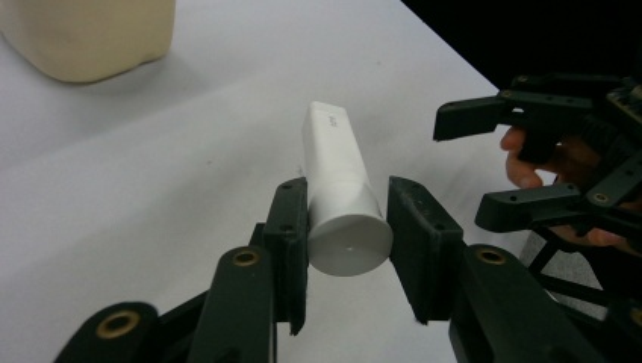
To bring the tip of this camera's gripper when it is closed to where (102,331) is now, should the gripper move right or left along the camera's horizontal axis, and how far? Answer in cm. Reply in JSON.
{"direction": "left", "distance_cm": 4.5}

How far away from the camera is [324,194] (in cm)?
9.2

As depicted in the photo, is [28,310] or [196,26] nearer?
[28,310]

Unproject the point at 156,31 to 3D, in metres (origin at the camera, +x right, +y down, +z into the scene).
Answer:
(-0.103, -0.095, 0.205)

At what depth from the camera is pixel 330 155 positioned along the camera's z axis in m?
0.11

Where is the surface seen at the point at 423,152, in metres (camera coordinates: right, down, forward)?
(0.093, -0.027, 0.301)

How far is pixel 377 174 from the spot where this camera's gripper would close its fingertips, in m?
0.15

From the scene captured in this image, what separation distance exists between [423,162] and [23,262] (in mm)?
273

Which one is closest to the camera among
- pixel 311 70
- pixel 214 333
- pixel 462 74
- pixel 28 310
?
pixel 214 333

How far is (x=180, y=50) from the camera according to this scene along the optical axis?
0.25 metres

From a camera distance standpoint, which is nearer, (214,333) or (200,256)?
(214,333)

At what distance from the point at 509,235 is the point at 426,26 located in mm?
306

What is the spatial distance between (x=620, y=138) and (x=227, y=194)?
0.22 metres

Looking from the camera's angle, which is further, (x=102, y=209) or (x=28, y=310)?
(x=102, y=209)

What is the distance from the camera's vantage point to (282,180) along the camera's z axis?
0.732 ft

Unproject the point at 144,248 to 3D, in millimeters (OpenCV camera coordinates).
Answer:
(-91, 34, 168)

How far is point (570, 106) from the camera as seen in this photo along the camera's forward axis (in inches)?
7.37

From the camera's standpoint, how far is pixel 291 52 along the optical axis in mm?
300

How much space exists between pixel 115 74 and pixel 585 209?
0.27 metres

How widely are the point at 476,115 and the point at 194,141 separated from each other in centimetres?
17.8

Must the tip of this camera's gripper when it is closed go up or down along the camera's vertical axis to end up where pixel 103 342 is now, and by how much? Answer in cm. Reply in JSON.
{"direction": "down", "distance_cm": 1.8}

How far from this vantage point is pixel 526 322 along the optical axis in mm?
50

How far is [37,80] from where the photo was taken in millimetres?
190

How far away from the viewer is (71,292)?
14.6 cm

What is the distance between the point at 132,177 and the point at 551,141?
0.26 metres

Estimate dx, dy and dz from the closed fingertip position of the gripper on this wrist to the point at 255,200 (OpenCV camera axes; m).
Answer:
(-0.051, 0.004, 0.094)

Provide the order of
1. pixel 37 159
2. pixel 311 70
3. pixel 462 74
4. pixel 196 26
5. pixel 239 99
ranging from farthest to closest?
pixel 462 74
pixel 311 70
pixel 196 26
pixel 239 99
pixel 37 159
